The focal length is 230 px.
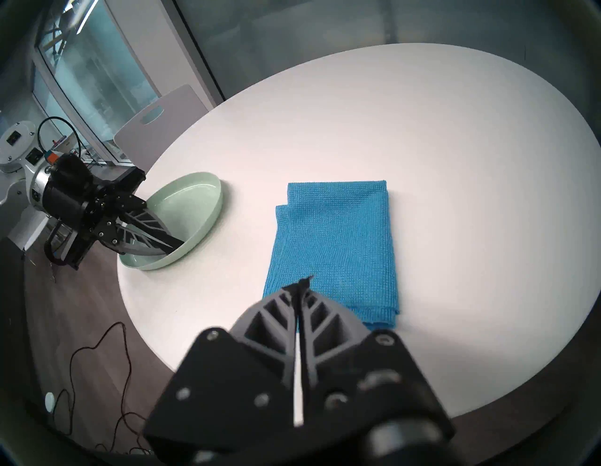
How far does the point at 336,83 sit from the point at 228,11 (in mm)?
777

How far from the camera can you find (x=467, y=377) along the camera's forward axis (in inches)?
4.96

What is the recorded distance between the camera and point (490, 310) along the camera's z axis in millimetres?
146

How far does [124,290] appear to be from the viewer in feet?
0.93

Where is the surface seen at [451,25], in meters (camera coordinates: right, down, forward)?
(0.462, -0.605, 0.525)

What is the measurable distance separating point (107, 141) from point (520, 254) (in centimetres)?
444.3

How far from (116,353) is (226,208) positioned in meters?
1.45

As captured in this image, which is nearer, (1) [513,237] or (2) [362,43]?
(1) [513,237]

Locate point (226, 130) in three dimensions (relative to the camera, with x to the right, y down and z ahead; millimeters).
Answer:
(-167, -229, 522)

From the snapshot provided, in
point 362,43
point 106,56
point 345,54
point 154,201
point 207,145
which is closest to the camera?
point 154,201

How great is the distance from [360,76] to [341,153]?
300 mm

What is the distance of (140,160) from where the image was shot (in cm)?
90.6

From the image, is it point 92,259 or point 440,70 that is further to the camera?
point 92,259

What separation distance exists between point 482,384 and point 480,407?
0.01 metres

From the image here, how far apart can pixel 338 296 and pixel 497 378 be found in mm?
127

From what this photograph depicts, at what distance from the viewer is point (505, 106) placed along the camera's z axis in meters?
0.28

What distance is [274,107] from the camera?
1.682 ft

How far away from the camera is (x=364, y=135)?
13.12 inches

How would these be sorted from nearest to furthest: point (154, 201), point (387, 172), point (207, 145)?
1. point (387, 172)
2. point (154, 201)
3. point (207, 145)

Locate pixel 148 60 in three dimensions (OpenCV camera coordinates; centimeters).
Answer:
(-88.9, -99.4, 114.4)

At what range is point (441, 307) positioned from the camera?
6.34 inches

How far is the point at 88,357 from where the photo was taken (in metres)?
1.15

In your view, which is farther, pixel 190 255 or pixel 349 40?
pixel 349 40
